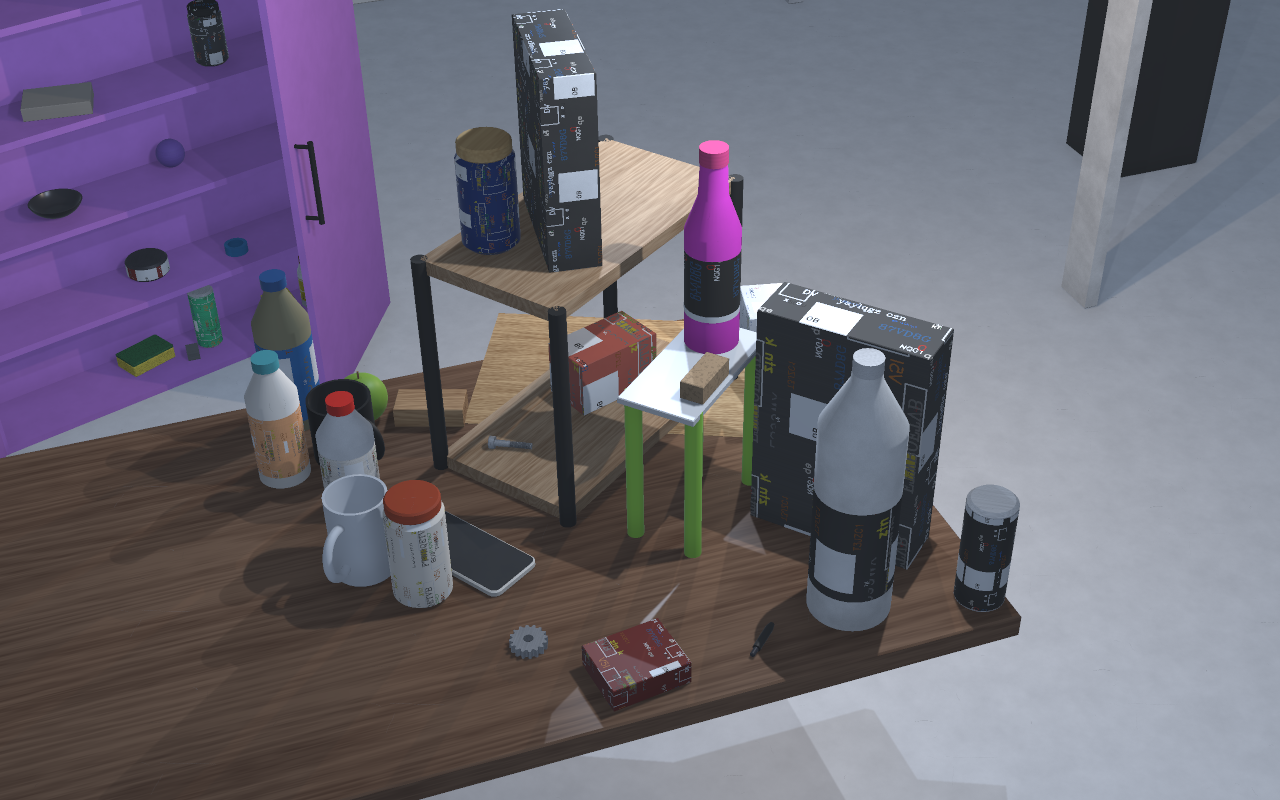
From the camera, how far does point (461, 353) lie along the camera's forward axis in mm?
3388

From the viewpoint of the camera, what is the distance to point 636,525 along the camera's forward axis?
1748mm

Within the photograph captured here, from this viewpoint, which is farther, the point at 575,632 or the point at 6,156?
the point at 6,156

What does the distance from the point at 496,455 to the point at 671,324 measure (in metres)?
0.366

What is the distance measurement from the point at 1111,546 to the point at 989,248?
3.453 feet

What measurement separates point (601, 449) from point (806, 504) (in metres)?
0.265

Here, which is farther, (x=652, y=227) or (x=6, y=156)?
(x=6, y=156)

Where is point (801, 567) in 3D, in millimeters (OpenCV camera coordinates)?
(174, 181, 1716)

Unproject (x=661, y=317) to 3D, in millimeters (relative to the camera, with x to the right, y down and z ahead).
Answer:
(47, -181, 3491)

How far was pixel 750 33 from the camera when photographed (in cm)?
474.4

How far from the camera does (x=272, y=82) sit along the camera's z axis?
9.137ft

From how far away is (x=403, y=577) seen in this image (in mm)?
1643

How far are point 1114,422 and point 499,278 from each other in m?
1.852

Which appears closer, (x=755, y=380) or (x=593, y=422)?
(x=755, y=380)

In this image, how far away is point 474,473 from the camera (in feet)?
6.033

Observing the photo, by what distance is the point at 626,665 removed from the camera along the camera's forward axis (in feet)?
5.123

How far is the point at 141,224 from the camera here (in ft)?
10.693

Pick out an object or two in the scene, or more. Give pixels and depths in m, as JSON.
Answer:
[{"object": "phone", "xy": [484, 558], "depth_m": 1.722}, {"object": "bottle", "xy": [276, 424], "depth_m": 1.785}]
